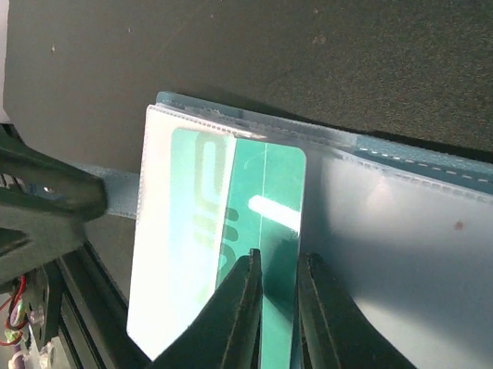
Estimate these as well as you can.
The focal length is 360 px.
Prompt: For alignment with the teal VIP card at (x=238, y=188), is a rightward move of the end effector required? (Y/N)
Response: N.

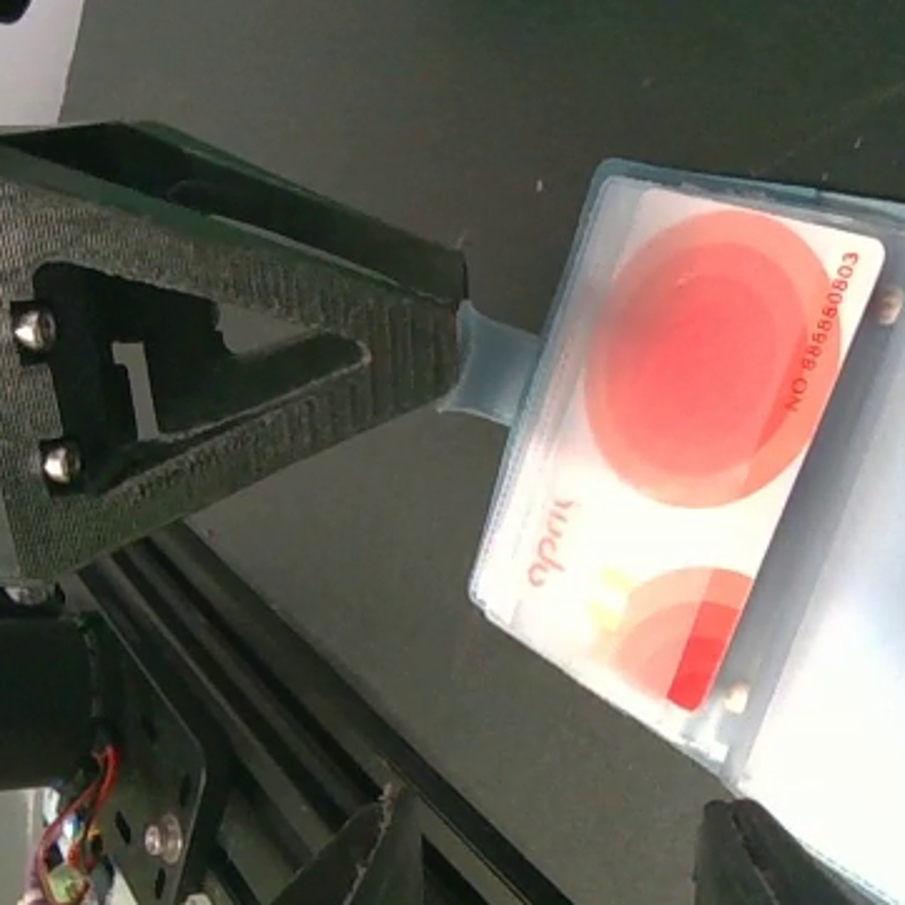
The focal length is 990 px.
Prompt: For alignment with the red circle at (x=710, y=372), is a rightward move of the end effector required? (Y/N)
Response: Y.

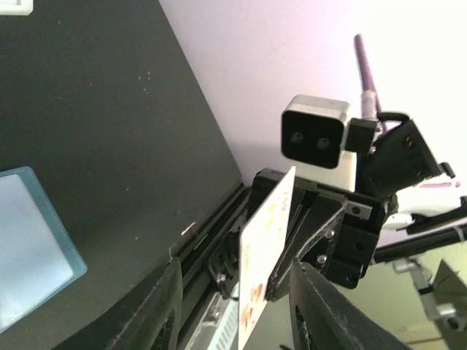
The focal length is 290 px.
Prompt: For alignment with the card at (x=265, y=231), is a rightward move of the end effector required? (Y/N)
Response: Y.

